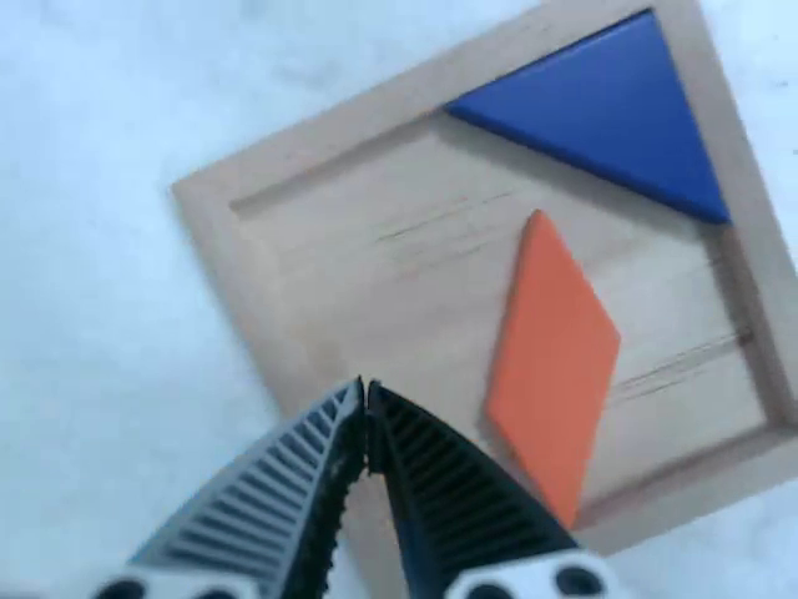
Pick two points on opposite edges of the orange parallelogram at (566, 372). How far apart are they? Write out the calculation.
Actual span: about 2.9 cm
Edges: (492, 355), (610, 382)
Span in the image = sqrt((610 - 492)^2 + (382 - 355)^2) = 121 px
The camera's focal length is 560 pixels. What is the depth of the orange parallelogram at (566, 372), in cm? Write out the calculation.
Distance from the camera = focal length * actual span / span in the image = 560 * 2.9 / 121 = 13.4 cm
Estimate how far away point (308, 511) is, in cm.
8.8
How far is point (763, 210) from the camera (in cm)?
12.4
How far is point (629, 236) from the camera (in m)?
0.130
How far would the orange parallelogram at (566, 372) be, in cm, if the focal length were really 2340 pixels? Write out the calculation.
Distance from the camera = focal length * actual span / span in the image = 2340 * 2.9 / 121 = 56.1 cm
